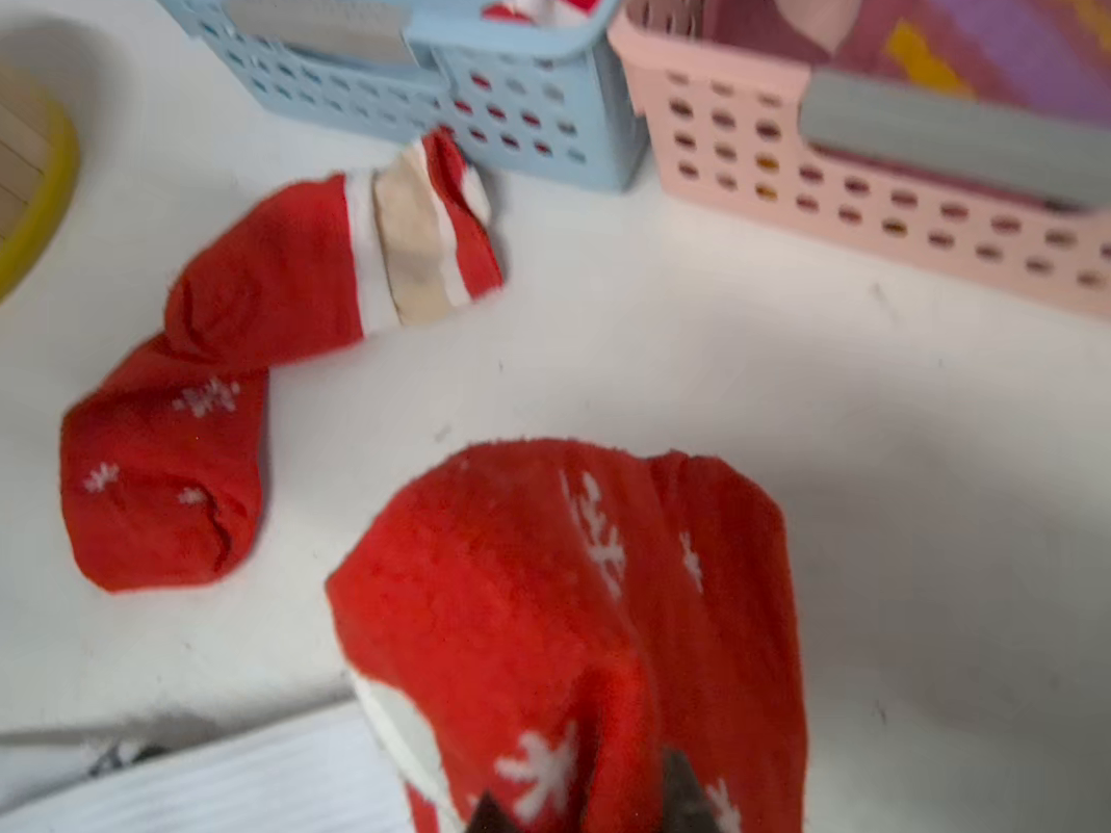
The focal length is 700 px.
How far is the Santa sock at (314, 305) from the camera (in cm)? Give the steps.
Actual size ≈ 20.9 cm
Edges: (76, 560), (459, 152)
Size in the image = √((459 − 76)² + (560 − 152)²) = 560 px
Distance = focal length × actual size / size in the image = 700 × 20.9 / 560 = 26.1 cm
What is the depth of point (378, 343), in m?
0.285
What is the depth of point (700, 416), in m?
0.247
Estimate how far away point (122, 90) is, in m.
0.376
